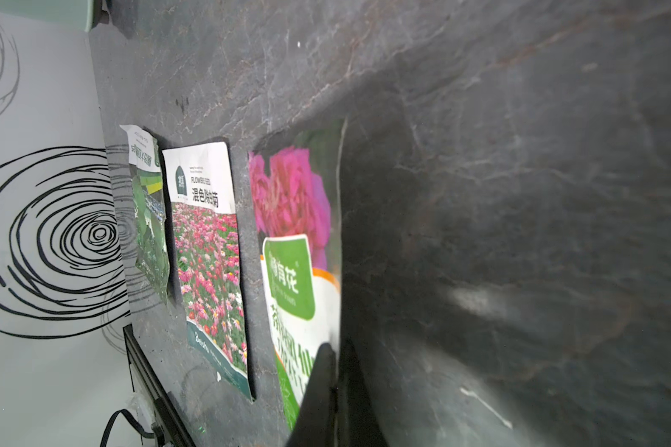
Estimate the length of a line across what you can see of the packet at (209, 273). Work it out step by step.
Real size ≈ 17.1 cm
Edges: (194, 145), (222, 377)
Apparent size = √((222 - 194)² + (377 - 145)²) = 234 px
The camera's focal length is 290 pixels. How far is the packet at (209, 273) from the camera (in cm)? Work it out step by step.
Distance = focal length · real size / apparent size = 290 · 17.1 / 234 = 21.2 cm
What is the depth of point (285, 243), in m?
0.118
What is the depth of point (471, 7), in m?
0.077
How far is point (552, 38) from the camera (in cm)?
6.6
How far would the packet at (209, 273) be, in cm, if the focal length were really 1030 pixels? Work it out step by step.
Distance = focal length · real size / apparent size = 1030 · 17.1 / 234 = 75.3 cm
